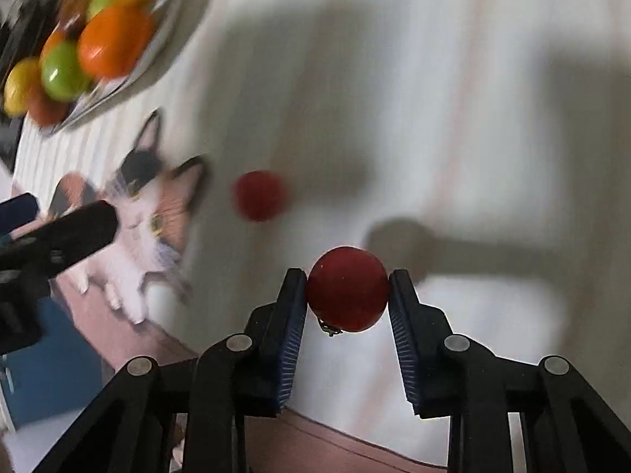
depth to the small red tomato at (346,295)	112 mm
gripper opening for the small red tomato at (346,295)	30 mm
